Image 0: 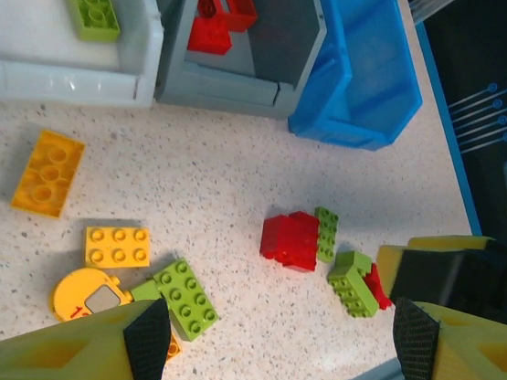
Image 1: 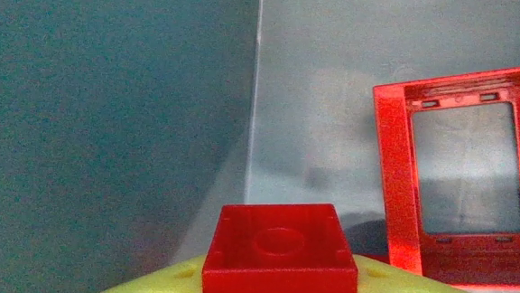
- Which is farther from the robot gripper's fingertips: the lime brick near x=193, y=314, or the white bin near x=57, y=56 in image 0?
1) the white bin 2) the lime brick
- 1) the white bin
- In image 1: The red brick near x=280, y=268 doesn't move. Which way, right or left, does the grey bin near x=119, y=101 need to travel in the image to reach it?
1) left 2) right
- 2) right
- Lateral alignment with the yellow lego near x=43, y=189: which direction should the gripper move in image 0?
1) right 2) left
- 2) left
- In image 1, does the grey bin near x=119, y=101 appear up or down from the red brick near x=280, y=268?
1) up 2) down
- 1) up
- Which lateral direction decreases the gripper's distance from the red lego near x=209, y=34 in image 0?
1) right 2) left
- 2) left
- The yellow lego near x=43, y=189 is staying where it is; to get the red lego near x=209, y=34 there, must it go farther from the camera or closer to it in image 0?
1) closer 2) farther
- 1) closer
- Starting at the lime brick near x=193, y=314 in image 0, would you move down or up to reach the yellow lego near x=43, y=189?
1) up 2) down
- 1) up
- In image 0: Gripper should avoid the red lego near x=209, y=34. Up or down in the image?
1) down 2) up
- 1) down
